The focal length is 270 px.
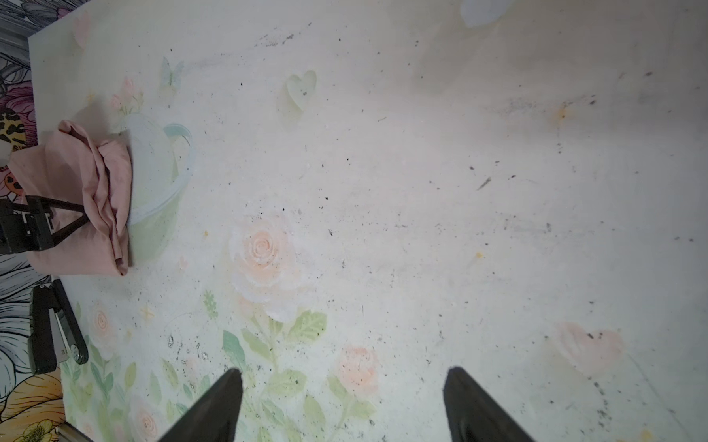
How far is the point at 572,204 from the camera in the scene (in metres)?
0.182

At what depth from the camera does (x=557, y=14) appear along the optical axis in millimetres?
181

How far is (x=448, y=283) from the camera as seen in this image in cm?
21.4

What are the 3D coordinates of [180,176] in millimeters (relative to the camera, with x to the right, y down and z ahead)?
(-220, -53, 330)

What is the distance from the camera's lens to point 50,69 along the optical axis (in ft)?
1.451

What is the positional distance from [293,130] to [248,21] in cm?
12.0

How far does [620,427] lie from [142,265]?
1.731ft

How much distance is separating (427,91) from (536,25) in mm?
74

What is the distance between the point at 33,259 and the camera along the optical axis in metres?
0.440

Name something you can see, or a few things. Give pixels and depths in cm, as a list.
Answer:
- folded dusty-pink garment [79, 185]: 38.8 cm

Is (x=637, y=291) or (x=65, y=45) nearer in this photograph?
(x=637, y=291)

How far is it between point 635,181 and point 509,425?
18.2cm

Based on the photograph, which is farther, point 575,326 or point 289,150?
point 289,150

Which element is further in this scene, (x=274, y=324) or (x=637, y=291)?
(x=274, y=324)

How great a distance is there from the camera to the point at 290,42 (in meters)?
0.258

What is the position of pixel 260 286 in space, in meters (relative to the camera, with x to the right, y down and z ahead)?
(-0.105, 0.069, 0.289)

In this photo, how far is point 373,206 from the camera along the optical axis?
0.235 m

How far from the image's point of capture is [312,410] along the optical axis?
27.2 cm
